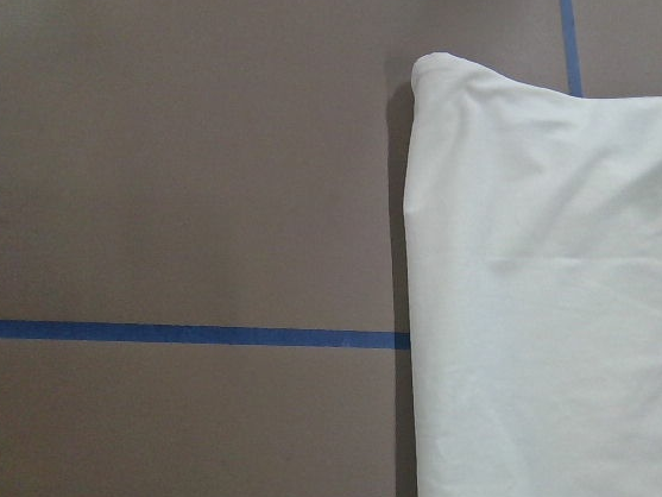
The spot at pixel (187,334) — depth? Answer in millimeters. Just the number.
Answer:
314
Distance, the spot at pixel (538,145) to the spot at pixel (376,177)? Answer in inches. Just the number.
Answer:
4.6
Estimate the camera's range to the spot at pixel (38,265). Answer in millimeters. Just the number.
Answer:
314
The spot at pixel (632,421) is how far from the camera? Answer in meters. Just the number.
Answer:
0.327
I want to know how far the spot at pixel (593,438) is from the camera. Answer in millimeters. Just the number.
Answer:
321
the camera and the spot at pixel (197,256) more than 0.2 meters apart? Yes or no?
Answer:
yes
